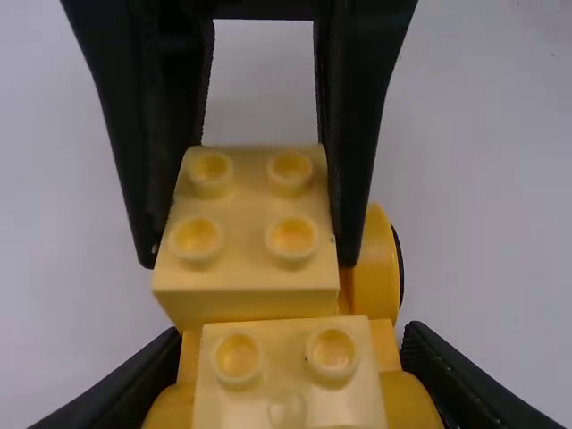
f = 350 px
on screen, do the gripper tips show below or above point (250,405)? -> The gripper tips appear above point (250,405) in the picture.
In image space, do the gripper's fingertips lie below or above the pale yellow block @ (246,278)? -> The gripper's fingertips appear below the pale yellow block @ (246,278) in the frame.
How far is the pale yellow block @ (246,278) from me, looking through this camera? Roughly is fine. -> The pale yellow block @ (246,278) sits 6 cm from the camera.
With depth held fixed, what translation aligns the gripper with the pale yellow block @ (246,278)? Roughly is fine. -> To point right at the pale yellow block @ (246,278), I need to shift 1 cm to the left and 3 cm up.
